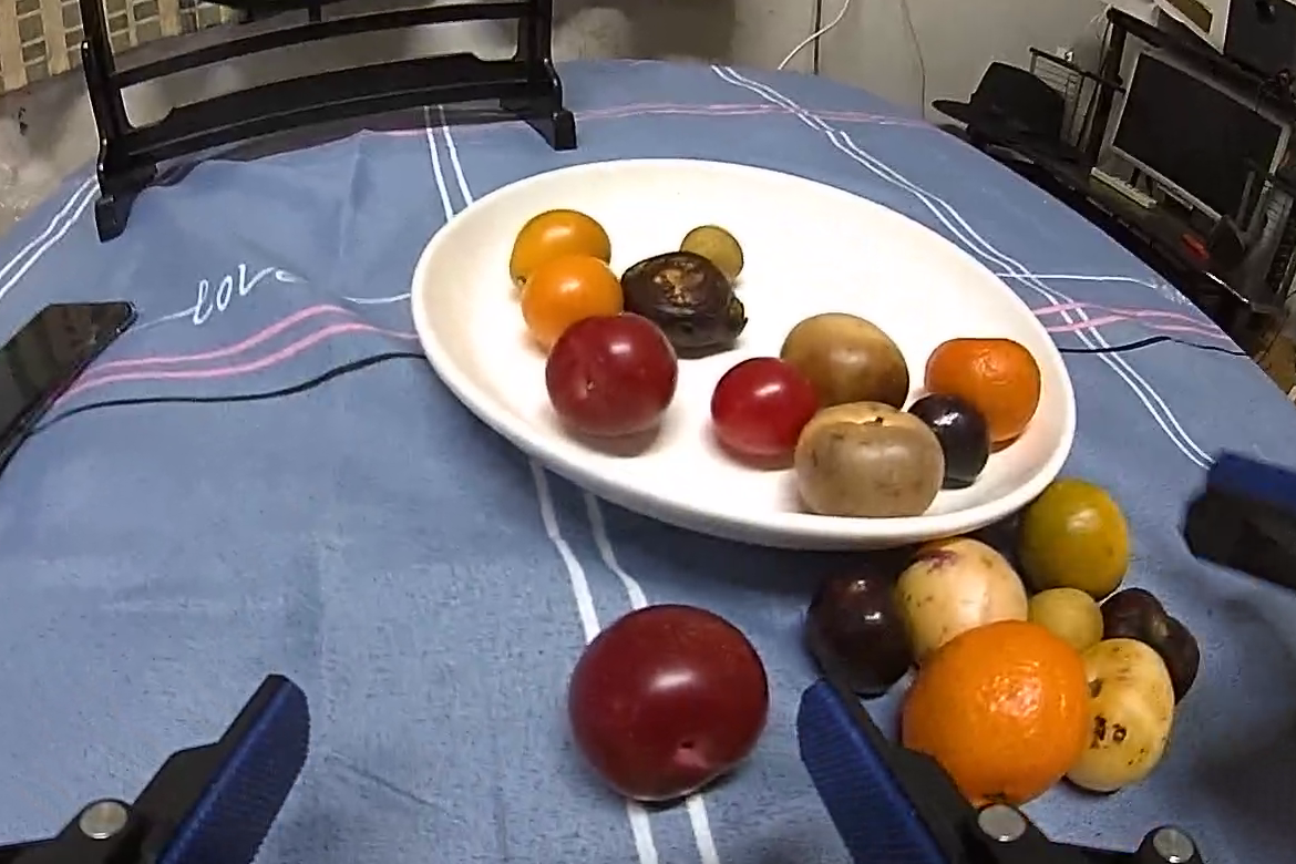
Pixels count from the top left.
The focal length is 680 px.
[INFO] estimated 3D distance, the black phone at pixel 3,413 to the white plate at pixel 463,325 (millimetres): 210
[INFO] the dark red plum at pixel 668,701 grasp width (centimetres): 4
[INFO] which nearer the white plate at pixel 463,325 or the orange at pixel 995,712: orange
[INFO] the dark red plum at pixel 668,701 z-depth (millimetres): 121
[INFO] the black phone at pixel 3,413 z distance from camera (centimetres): 23
